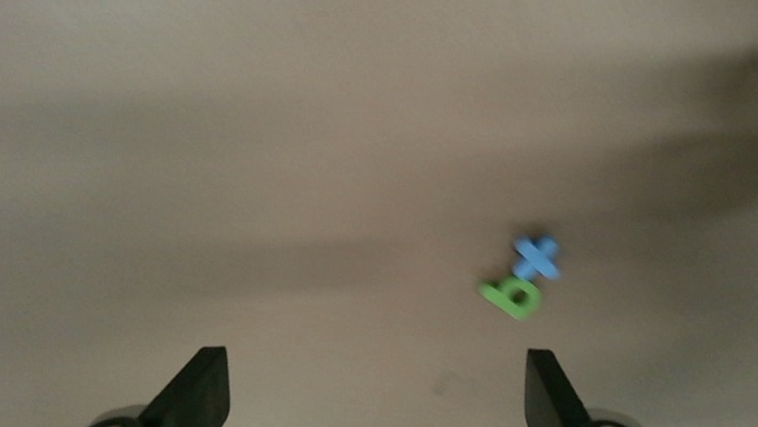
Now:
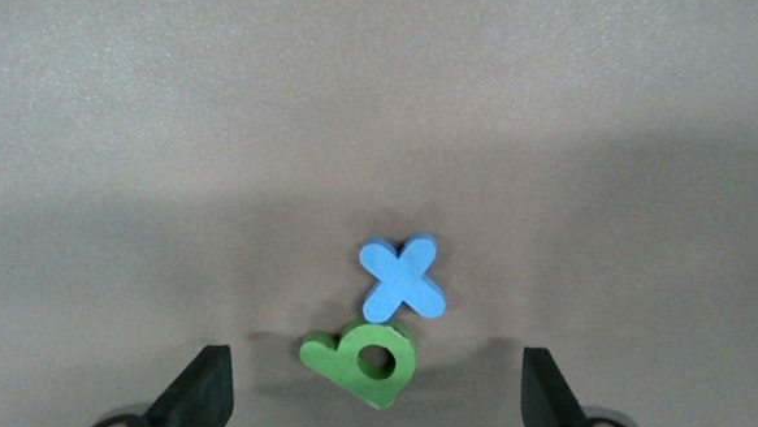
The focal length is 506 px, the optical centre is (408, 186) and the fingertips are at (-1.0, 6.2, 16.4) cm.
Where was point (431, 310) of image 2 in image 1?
[550, 275]
